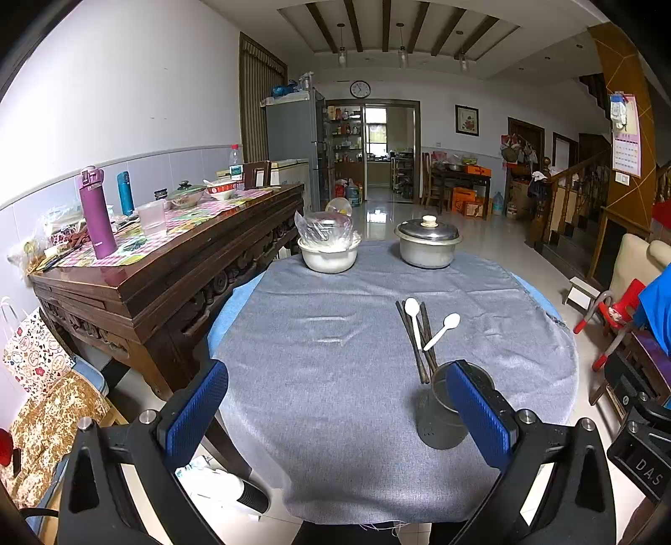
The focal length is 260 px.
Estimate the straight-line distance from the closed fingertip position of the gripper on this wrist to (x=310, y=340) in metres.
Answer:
0.367

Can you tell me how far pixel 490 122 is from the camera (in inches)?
137.20

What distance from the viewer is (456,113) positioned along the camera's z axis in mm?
3573

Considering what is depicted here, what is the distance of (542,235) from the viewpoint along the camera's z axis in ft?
8.091

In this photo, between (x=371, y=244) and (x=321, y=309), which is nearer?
(x=321, y=309)

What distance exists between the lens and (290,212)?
1.016 metres

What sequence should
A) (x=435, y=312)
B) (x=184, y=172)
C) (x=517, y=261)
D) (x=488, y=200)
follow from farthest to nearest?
(x=488, y=200)
(x=517, y=261)
(x=184, y=172)
(x=435, y=312)

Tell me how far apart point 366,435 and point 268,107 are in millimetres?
3410

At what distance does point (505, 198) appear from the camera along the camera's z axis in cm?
408.3

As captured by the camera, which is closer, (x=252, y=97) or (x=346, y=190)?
(x=252, y=97)

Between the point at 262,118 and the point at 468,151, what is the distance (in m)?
3.680

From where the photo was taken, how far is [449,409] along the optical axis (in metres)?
0.234

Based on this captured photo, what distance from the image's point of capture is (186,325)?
1.584ft

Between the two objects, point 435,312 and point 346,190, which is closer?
point 435,312

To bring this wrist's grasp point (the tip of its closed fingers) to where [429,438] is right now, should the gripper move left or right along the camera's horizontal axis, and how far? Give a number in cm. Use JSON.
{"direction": "right", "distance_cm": 12.2}

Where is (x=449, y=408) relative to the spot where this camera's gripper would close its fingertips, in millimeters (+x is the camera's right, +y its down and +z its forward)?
(123, 95, 105)

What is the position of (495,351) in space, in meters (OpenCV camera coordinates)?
(0.311, 0.123, 0.420)

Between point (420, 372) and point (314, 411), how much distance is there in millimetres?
185

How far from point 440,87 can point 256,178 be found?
4285 millimetres

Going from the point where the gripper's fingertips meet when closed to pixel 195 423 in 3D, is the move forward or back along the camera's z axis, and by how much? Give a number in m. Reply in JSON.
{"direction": "back", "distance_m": 0.055}

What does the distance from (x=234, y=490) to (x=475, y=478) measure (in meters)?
0.584

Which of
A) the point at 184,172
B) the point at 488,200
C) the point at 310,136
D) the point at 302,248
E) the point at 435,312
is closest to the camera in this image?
the point at 435,312

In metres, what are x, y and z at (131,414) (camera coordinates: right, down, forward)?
(-1.018, 0.633, 0.866)

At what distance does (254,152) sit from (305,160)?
25.00 inches

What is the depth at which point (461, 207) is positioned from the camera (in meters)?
3.925

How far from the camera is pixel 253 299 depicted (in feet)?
2.025

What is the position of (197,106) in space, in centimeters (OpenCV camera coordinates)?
(-110.7, -146.1, 146.3)
